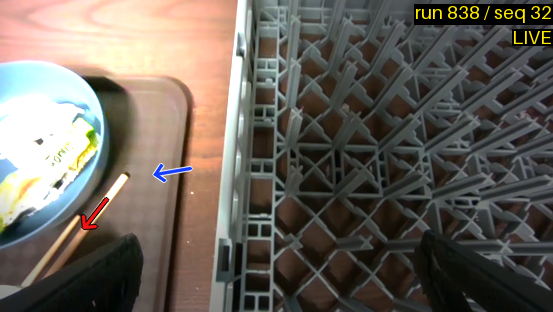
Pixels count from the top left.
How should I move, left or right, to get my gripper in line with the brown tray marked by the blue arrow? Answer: left
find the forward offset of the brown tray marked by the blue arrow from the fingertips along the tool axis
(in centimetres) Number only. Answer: 20.6
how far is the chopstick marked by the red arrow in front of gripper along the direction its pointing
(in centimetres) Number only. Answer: 16.2
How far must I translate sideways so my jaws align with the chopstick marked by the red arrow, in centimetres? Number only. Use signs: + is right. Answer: -20.1
